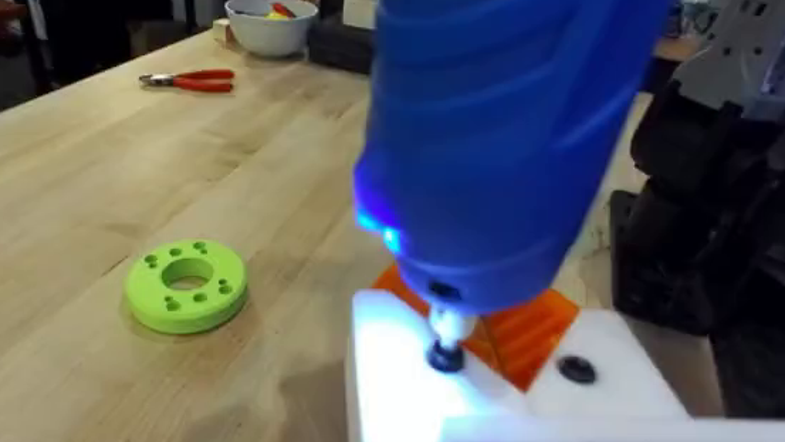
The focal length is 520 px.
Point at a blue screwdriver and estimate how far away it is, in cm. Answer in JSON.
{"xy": [501, 127], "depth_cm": 9.7}
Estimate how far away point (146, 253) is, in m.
0.43
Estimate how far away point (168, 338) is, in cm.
36.2
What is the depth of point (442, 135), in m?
0.10
